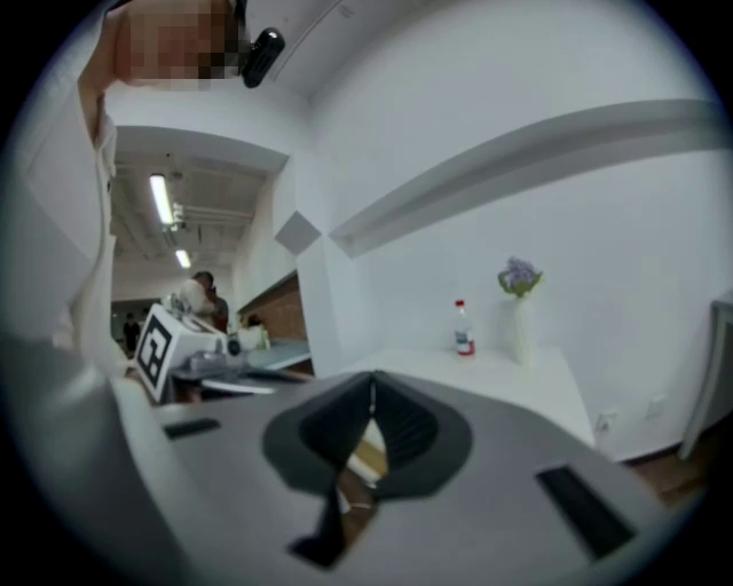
### Check: the spot at (269,309) nearer than 200 inches to camera?
yes

### How far is the spot at (283,364) located from the spot at (234,299)? Roughly is fine. Reply in plain English.
The 3D distance between the spot at (283,364) and the spot at (234,299) comes to 218 inches.

### For this image, determine the depth of the spot at (467,232). Roughly is fine. Reply in plain English.
The spot at (467,232) lies at roughly 25 inches from the camera.

### Which has more distance from the camera: the spot at (233,236) or the spot at (283,364)? Reply in plain English.
Of the spot at (283,364) and the spot at (233,236), the camera is farther from the spot at (233,236).

### The spot at (282,236) is it farther from camera than the spot at (472,279)?
yes

### Can you tell how far the spot at (234,299) is from the camera? Roughly is fine. Reply in plain English.
The spot at (234,299) lies at roughly 194 inches from the camera.

### What's the straight distance from the spot at (472,279) over to the spot at (282,236)? Roughly is fine. Reply in plain English.
The spot at (472,279) and the spot at (282,236) sit about 45 inches from each other.

